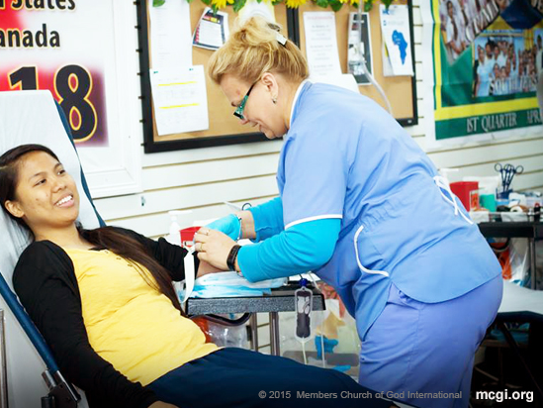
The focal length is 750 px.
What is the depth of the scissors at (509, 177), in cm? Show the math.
Edges: (494, 169), (524, 169)
Real size across the line of sight ~ 17.8 cm
Size in pixels = 524 - 494 = 30 px
Depth = focal length * real size / size in pixels = 750 * 17.8 / 30 = 445.0 cm
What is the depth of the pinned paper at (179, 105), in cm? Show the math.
Edges: (177, 68), (185, 133)
Real size across the line of sight ~ 28.4 cm
Size in pixels = sqrt((185 - 177)**2 + (133 - 68)**2) = 65 px
Depth = focal length * real size / size in pixels = 750 * 28.4 / 65 = 327.7 cm
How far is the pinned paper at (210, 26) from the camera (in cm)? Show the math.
Edges: (218, 11), (206, 49)
Real size across the line of sight ~ 17.9 cm
Size in pixels = sqrt((218 - 206)**2 + (49 - 11)**2) = 40 px
Depth = focal length * real size / size in pixels = 750 * 17.9 / 40 = 335.6 cm
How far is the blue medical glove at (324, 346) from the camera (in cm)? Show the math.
Edges: (314, 343), (338, 343)
Real size across the line of sight ~ 10.0 cm
Size in pixels = 338 - 314 = 24 px
Depth = focal length * real size / size in pixels = 750 * 10.0 / 24 = 312.5 cm
